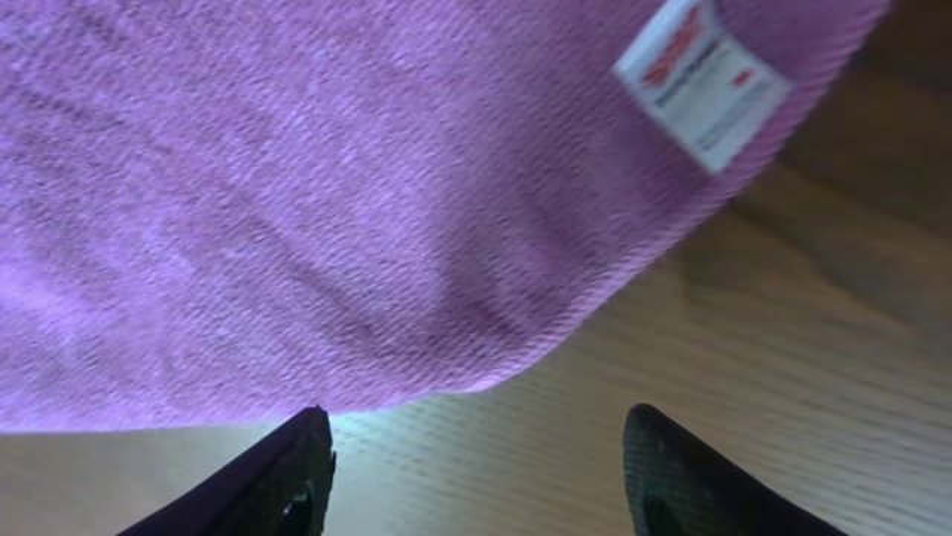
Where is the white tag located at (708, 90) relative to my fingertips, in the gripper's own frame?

right 5.0 cm, up 6.3 cm, forward 3.7 cm

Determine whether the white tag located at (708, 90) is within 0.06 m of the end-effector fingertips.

no

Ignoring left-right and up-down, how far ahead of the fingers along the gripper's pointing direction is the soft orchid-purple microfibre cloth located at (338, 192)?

4.8 cm

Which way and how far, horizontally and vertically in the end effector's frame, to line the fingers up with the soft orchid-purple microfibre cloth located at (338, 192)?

left 3.4 cm, up 3.7 cm

